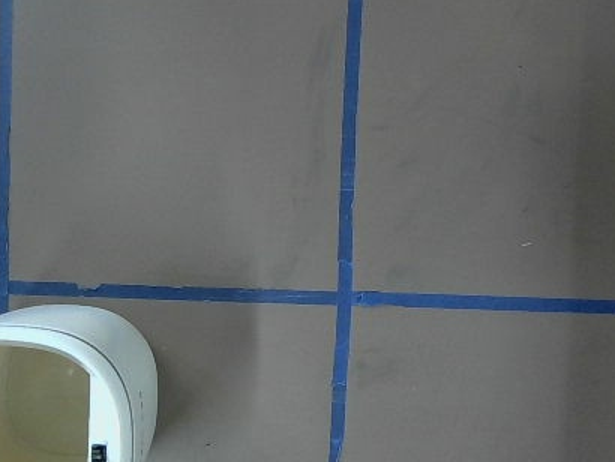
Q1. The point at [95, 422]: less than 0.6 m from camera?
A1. Yes

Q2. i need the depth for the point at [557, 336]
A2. 0.499 m

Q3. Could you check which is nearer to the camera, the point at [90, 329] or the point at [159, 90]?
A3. The point at [90, 329]

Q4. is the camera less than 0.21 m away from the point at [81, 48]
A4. No

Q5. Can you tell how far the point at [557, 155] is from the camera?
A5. 0.493 m

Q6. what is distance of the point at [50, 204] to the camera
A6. 0.480 m

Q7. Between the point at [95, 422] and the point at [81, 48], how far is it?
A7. 0.263 m

